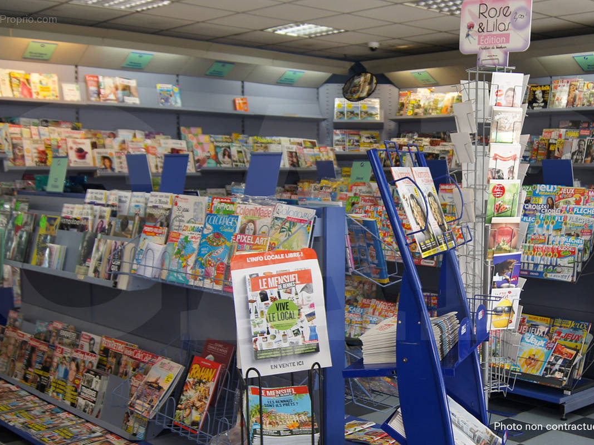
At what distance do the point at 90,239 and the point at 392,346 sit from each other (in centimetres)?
177

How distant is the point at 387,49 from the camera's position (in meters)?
8.19

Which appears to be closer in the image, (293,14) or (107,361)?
(107,361)

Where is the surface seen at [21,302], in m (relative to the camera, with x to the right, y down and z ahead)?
(-2.03, 0.59, 4.53)

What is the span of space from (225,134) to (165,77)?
109cm

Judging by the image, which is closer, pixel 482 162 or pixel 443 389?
pixel 443 389

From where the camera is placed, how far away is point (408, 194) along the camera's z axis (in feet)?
6.71

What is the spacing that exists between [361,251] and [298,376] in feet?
2.77

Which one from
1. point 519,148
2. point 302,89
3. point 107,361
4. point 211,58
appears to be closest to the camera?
point 519,148

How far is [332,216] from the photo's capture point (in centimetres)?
229

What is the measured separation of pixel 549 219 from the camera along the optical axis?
403 cm

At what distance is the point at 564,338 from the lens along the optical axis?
3962 millimetres

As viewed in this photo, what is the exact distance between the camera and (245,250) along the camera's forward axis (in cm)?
232

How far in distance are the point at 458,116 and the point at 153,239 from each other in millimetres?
1390

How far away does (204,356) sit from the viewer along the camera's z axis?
2.64 meters

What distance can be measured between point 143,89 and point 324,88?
291 centimetres

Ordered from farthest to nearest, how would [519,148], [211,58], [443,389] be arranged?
[211,58] > [519,148] > [443,389]

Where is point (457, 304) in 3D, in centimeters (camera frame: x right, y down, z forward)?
(60, 31, 232)

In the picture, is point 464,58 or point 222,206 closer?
point 222,206

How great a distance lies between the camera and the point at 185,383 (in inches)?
103

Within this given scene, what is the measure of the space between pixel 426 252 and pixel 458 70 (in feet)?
21.0

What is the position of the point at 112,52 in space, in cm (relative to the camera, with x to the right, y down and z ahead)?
(-194, -179, 647)

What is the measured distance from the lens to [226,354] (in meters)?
2.56
